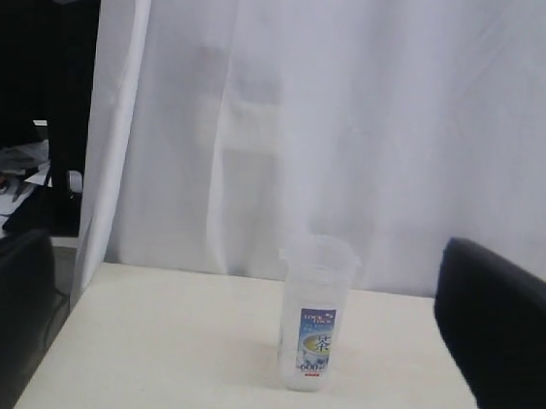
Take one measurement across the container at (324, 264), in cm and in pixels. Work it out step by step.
Actual size ≈ 17.8 cm
Edges: (315, 390), (322, 236)
Size in pixels = √((322 − 315)² + (390 − 236)²) = 154 px
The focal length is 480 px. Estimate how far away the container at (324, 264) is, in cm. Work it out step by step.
Distance from the camera = focal length × actual size ÷ size in pixels = 480 × 17.8 ÷ 154 = 55.5 cm
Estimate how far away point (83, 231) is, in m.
0.721
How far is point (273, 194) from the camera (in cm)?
69.9
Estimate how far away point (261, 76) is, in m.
0.636
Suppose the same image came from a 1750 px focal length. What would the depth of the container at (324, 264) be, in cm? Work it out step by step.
Distance from the camera = focal length × actual size ÷ size in pixels = 1750 × 17.8 ÷ 154 = 202.3 cm
